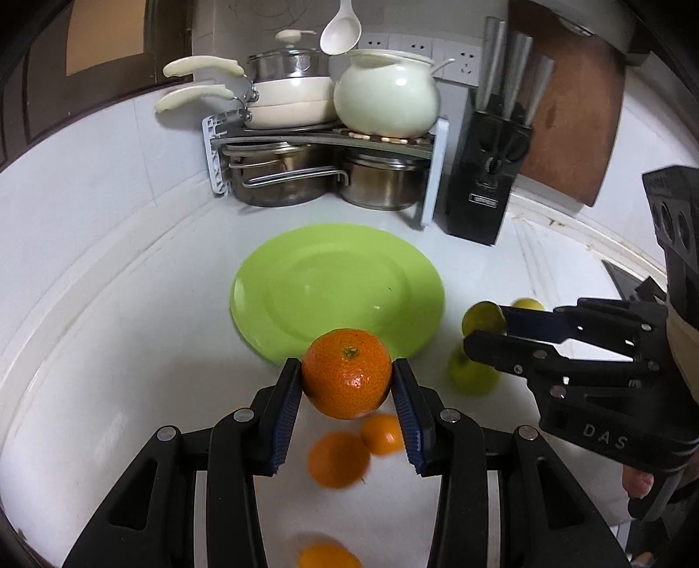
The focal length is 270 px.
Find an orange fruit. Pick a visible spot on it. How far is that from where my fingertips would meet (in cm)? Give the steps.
Where the fingertips would meet: at (345, 366), depth ≈ 13.1 cm
Orange fruit: at (345, 367), depth ≈ 10.1 cm
Forward = object depth - fingertip depth = 10.1 - 13.1 = -3.0 cm
Right of the fingertips ≈ 0.0 cm
Down from the fingertips ≈ -0.7 cm
Distance = √(forward² + right² + down²) = √((-3.0)² + 0.0² + (-0.7)²) = 3.1 cm
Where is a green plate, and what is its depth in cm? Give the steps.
Location: (311, 281)
Edges: (230, 296), (442, 288)
Span in pixels = √((442 - 230)² + (296 - 288)²) = 212 px
Physical span ≈ 21.9 cm
Depth = focal length × physical span / span in pixels = 270 × 21.9 / 212 = 27.9 cm
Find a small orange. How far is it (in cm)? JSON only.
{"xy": [382, 436], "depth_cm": 15.8}
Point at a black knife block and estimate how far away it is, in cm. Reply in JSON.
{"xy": [493, 144], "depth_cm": 26.5}
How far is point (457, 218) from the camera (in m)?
0.367
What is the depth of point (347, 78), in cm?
27.0
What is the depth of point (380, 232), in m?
0.342
